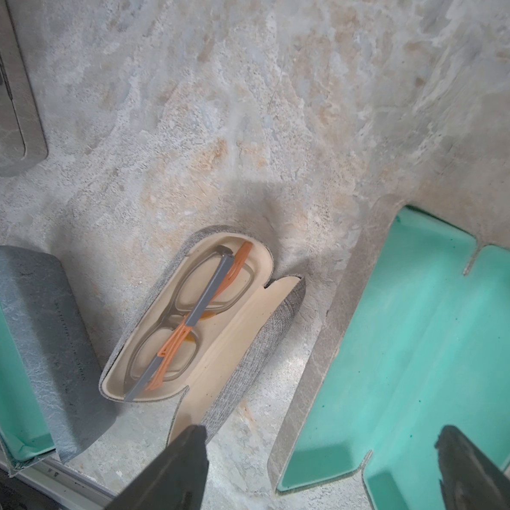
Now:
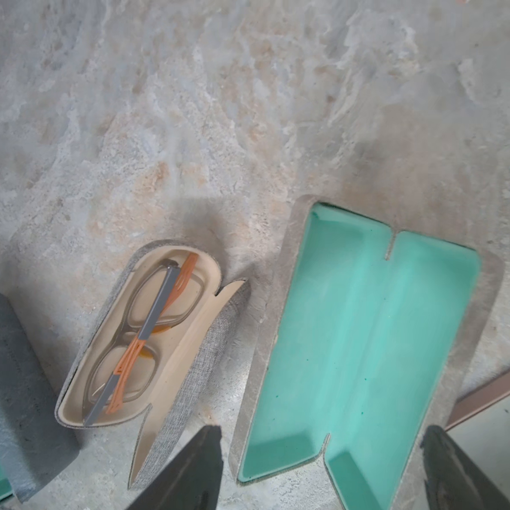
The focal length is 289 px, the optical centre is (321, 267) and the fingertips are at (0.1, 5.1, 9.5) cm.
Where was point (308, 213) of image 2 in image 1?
[393, 217]
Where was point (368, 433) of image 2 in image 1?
[415, 458]
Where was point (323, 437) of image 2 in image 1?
[364, 453]
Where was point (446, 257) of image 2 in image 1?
out of view
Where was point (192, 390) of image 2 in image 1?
[238, 388]
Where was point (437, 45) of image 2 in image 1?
out of view
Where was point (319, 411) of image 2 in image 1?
[362, 425]
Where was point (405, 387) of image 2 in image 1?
[473, 423]
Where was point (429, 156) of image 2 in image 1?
out of view
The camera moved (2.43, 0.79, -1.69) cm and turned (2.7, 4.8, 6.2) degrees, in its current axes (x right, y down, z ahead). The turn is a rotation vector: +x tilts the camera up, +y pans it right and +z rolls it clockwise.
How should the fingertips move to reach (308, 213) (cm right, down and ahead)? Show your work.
In image 1: (393, 217)
Lens distortion: small
With the camera's turn undone = (393, 217) rotated by (-2.7, -4.8, -6.2) degrees = (362, 226)
Shift in x = 362 − 308 = 54 px
Pixels from centre = 362 − 321 = 41 px
Depth = (focal length × move right − pixels from centre × move ahead) ÷ shift = (289 × 2.43 − 41 × (-1.69)) ÷ 54 = (702.27 − (-69.29)) ÷ 54 = 771.56 ÷ 54 = 14.3 cm
Right of the camera ≈ -0.6 cm
Down from the camera ≈ -2.5 cm
Offset = (right, down, depth) − fingertips = (-0.6, -2.5, 14.3) − (0.1, 5.1, 9.5) = (-0.7, -7.6, 4.8) cm
Would closing now pinch that exact spot? no
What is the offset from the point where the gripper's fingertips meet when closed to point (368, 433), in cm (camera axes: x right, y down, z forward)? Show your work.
In image 1: (415, 458)
Lens distortion: small
With the camera's turn undone = (415, 458) rotated by (-2.7, -4.8, -6.2) degrees = (412, 463)
Shift in x = 412 − 368 = 44 px
Pixels from centre = 412 − 321 = 91 px
Depth = (focal length × move right − pixels from centre × move ahead) ÷ shift = (289 × 2.43 − 91 × (-1.69)) ÷ 44 = (702.27 − (-153.79)) ÷ 44 = 856.06 ÷ 44 = 19.5 cm
Right of the camera ≈ 3.2 cm
Down from the camera ≈ 10.4 cm
Offset = (right, down, depth) − fingertips = (3.2, 10.4, 19.5) − (0.1, 5.1, 9.5) = (3.1, 5.3, 10.0) cm
Would closing now pinch that exact spot? no
